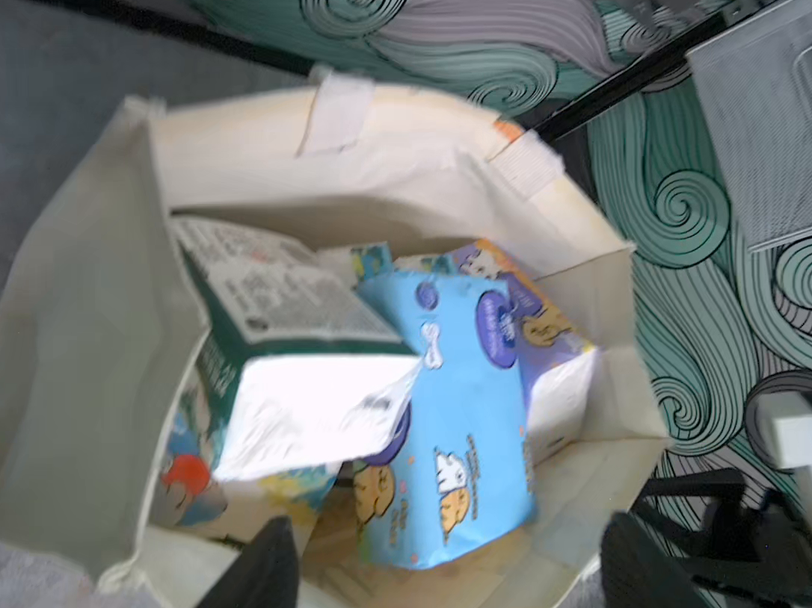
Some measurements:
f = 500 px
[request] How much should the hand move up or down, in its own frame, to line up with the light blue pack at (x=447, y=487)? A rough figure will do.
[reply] Move 6 inches down.
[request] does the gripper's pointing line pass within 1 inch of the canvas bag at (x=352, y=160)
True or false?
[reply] False
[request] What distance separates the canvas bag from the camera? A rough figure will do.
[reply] 11 inches or so.
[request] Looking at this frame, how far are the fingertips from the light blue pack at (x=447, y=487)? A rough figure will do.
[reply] Around 7 inches, I'd say.
